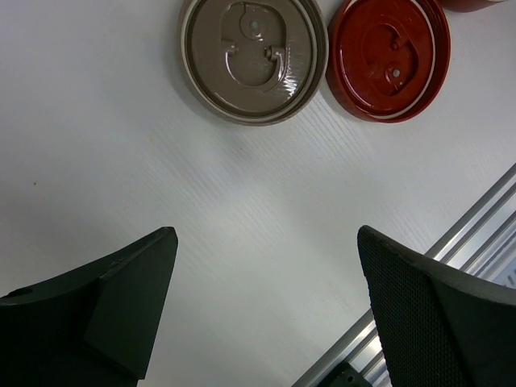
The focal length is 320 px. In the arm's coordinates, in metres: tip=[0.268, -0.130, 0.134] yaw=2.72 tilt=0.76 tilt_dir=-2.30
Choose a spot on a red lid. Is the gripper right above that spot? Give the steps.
Red lid: at (389, 44)
Going straight down, the gripper lands at: (227, 195)
Offset right in the image ≈ 0.145 m
Offset up in the image ≈ 0.127 m
Image right, in the arm's axes = (cos(yaw), sin(yaw)) = (cos(2.72), sin(2.72)) = (-0.912, 0.409)
Image up, in the arm's axes = (-sin(yaw), cos(yaw)) = (-0.409, -0.912)
Move = offset right * image right + offset up * image up = 0.145 * (-0.912, 0.409) + 0.127 * (-0.409, -0.912) = (-0.184, -0.057) m
Target = tip + move = (0.268, -0.130) + (-0.184, -0.057) = (0.084, -0.187) m
Distance to move = sqrt((-0.184)^2 + (-0.057)^2) = 0.193 m
Lined up (within 0.02 m)? 0.193 >= 0.02, so no
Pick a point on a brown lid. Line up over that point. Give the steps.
Brown lid: at (255, 60)
Going straight down, the gripper lands at: (227, 195)
Offset right in the image ≈ 0.023 m
Offset up in the image ≈ 0.108 m
Image right, in the arm's axes = (cos(yaw), sin(yaw)) = (cos(2.72), sin(2.72)) = (-0.912, 0.409)
Image up, in the arm's axes = (-sin(yaw), cos(yaw)) = (-0.409, -0.912)
Move = offset right * image right + offset up * image up = 0.023 * (-0.912, 0.409) + 0.108 * (-0.409, -0.912) = (-0.065, -0.089) m
Target = tip + move = (0.268, -0.130) + (-0.065, -0.089) = (0.203, -0.219) m
Distance to move = sqrt((-0.065)^2 + (-0.089)^2) = 0.110 m
Lined up before moving (within 0.02 m)? 0.110 >= 0.02, so no
